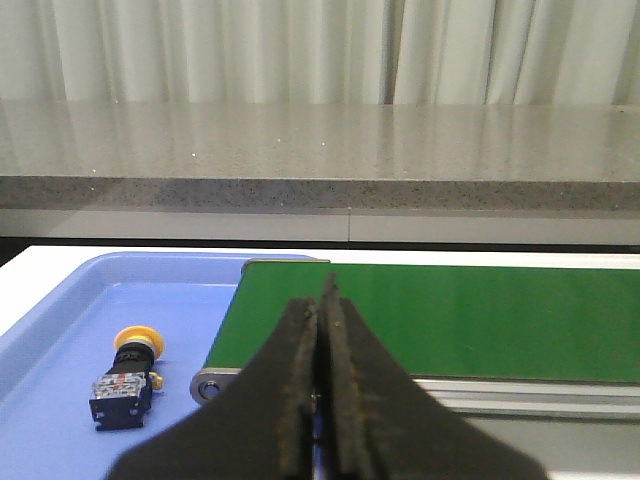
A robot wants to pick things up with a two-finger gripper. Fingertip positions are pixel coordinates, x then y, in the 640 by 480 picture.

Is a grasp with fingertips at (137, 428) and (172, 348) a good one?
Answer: Yes

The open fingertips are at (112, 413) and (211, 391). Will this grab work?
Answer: No

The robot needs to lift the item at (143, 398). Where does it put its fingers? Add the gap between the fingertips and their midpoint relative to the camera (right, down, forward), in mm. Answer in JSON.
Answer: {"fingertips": [[74, 400], [188, 386]], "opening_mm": 80, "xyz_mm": [-140, 130, 367]}

